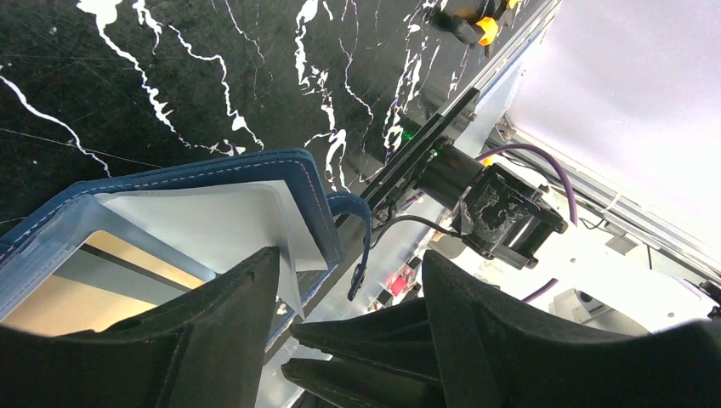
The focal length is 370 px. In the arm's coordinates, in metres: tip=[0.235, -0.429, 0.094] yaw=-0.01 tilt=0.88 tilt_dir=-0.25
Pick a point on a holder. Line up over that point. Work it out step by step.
Holder: at (255, 166)
Going straight down, the gripper lands at: (332, 238)
Error right in the image: about -0.010 m
Error up in the image: about 0.045 m
Image right, in the arm's axes = (cos(yaw), sin(yaw)) = (cos(-0.01), sin(-0.01)) = (1.000, -0.010)
Image up, in the arm's axes = (-sin(yaw), cos(yaw)) = (0.010, 1.000)
Move = error right * image right + error up * image up = -0.010 * (1.000, -0.010) + 0.045 * (0.010, 1.000) = (-0.010, 0.045) m
Target = tip + move = (0.235, -0.429) + (-0.010, 0.045) = (0.225, -0.384) m
Length of the move = sqrt((-0.010)^2 + 0.045^2) = 0.046 m
Lined up before the move (within 0.02 m)? 0.046 >= 0.02, so no
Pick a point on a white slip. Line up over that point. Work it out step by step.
White slip: at (221, 221)
Going straight down, the gripper lands at: (332, 238)
Error right in the image: about -0.026 m
Error up in the image: about 0.015 m
Image right, in the arm's axes = (cos(yaw), sin(yaw)) = (cos(-0.01), sin(-0.01)) = (1.000, -0.010)
Image up, in the arm's axes = (-sin(yaw), cos(yaw)) = (0.010, 1.000)
Move = error right * image right + error up * image up = -0.026 * (1.000, -0.010) + 0.015 * (0.010, 1.000) = (-0.026, 0.015) m
Target = tip + move = (0.235, -0.429) + (-0.026, 0.015) = (0.209, -0.414) m
Length of the move = sqrt((-0.026)^2 + 0.015^2) = 0.030 m
Lined up before the move (within 0.02 m)? 0.030 >= 0.02, so no
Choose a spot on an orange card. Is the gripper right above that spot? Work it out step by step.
Orange card: at (59, 297)
Going straight down, the gripper lands at: (332, 238)
Error right in the image: about -0.083 m
Error up in the image: about 0.011 m, after correcting for the viewing angle (in raw pixels, the point is below the landing spot)
Image right, in the arm's axes = (cos(yaw), sin(yaw)) = (cos(-0.01), sin(-0.01)) = (1.000, -0.010)
Image up, in the arm's axes = (-sin(yaw), cos(yaw)) = (0.010, 1.000)
Move = error right * image right + error up * image up = -0.083 * (1.000, -0.010) + 0.011 * (0.010, 1.000) = (-0.083, 0.012) m
Target = tip + move = (0.235, -0.429) + (-0.083, 0.012) = (0.152, -0.417) m
Length of the move = sqrt((-0.083)^2 + 0.012^2) = 0.084 m
Lined up (within 0.02 m)? 0.084 >= 0.02, so no
